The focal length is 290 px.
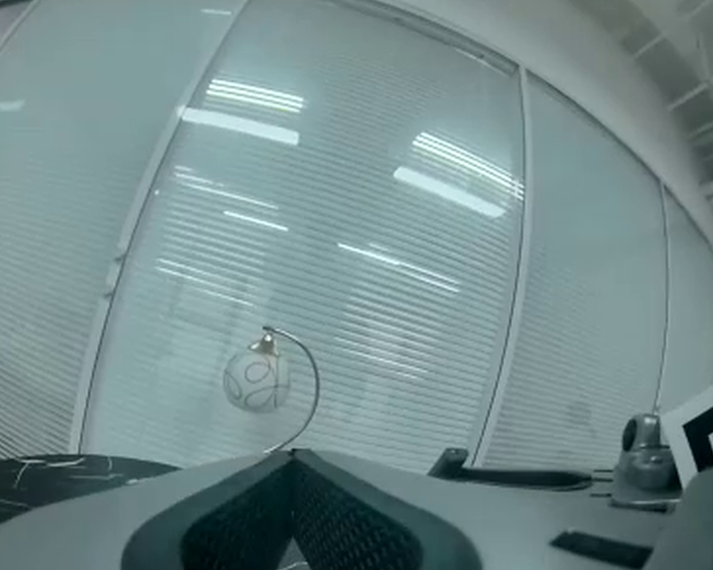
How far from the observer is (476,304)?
0.86 metres

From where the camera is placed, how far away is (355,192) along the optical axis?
802mm

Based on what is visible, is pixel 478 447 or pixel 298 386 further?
pixel 478 447

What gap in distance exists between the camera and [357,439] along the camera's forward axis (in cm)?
71.9

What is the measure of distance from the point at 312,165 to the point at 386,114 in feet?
1.01

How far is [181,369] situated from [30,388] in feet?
1.56

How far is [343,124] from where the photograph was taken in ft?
2.70

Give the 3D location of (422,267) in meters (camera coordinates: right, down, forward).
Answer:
(0.182, -0.049, 0.827)

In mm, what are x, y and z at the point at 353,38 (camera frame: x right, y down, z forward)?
(27, -871, 890)

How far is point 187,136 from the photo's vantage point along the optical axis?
27.21 inches

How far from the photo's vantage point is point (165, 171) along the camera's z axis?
2.176ft

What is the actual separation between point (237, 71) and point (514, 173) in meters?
0.96

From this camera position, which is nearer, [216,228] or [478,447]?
[216,228]

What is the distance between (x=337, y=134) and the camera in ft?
2.66

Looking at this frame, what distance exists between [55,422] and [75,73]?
1.15 meters

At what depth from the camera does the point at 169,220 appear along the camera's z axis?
2.147ft

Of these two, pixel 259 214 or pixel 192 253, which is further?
pixel 259 214

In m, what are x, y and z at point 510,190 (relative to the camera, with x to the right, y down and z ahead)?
(0.520, -0.312, 0.954)

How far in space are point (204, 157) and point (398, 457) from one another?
976mm

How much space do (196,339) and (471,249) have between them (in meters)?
0.80

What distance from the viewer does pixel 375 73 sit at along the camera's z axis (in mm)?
883
